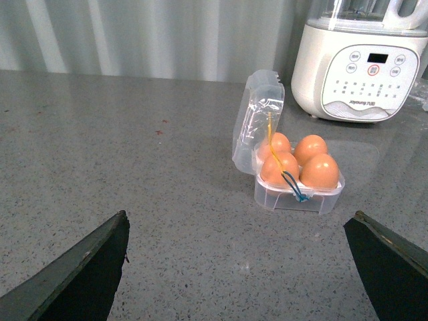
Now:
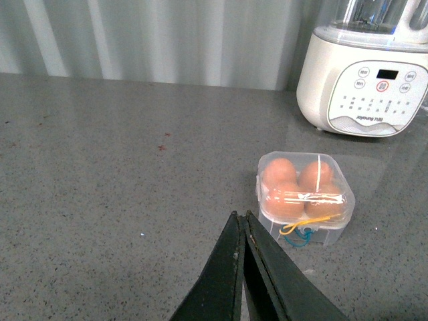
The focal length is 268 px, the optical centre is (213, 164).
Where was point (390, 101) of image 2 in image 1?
[381, 85]
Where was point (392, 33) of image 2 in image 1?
[381, 20]
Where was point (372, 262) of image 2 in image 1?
hidden
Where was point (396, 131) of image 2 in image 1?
[389, 115]
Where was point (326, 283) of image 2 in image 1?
[322, 246]
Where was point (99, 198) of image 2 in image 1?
[98, 174]
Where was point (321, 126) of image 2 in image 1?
[315, 112]
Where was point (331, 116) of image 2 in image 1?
[325, 102]
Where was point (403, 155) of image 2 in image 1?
[396, 139]
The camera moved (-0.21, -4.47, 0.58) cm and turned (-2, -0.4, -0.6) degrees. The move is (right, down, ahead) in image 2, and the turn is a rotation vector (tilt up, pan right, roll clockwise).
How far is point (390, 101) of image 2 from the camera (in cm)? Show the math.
Match in image 1: (381, 85)
Lens distortion: small
With the camera's turn undone = (381, 85) rotated by (2, 0.4, 0.6) degrees = (386, 76)
Parallax in y = 76 - 101 = -25 px
Pixels from centre = 76 - 164 = -88 px
Depth = (focal length * move down - pixels from centre * move ahead) / parallax = (268 * (-4.47) - (-88) * 0.58) / (-25) = (-1197.96 - (-51.04)) / (-25) = -1146.92 / (-25) = 45.9 cm
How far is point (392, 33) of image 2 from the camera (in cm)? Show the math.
Match in image 1: (381, 20)
Lens distortion: small
With the camera's turn undone = (381, 20) rotated by (2, 0.4, 0.6) degrees = (389, 9)
Parallax in y = 9 - 33 = -24 px
Pixels from centre = 9 - 164 = -155 px
Depth = (focal length * move down - pixels from centre * move ahead) / parallax = (268 * (-4.47) - (-155) * 0.58) / (-24) = (-1197.96 - (-89.9)) / (-24) = -1108.06 / (-24) = 46.2 cm
